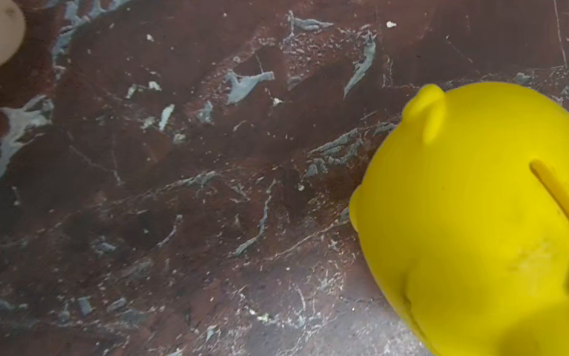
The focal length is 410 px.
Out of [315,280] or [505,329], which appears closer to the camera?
[505,329]

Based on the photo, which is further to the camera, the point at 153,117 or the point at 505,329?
the point at 153,117

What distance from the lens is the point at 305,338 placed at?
0.202m

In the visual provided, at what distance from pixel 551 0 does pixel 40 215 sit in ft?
0.964

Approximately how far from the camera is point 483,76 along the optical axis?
0.217 metres

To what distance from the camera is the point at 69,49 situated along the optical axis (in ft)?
0.657

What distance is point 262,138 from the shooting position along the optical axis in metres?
0.205

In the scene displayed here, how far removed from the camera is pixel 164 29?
204 mm

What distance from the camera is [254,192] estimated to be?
0.669 feet

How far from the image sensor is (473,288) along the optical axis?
0.119 meters

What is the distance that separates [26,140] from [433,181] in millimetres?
172

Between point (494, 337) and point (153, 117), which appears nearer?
point (494, 337)

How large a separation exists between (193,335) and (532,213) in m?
0.153

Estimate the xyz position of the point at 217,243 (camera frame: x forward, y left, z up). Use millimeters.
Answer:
(201, 29, -28)

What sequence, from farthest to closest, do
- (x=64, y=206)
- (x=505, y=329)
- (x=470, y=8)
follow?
1. (x=470, y=8)
2. (x=64, y=206)
3. (x=505, y=329)

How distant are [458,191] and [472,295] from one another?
0.031m

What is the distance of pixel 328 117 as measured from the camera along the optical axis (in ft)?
0.684

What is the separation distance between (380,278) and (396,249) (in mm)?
17

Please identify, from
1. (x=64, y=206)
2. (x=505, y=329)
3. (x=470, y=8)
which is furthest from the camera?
(x=470, y=8)

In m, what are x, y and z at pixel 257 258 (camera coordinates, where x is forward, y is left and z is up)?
(0.202, 0.011, -0.035)

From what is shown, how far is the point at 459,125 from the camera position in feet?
0.414

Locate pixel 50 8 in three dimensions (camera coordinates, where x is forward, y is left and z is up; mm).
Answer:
(201, 101, 72)

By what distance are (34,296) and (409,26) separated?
0.696ft
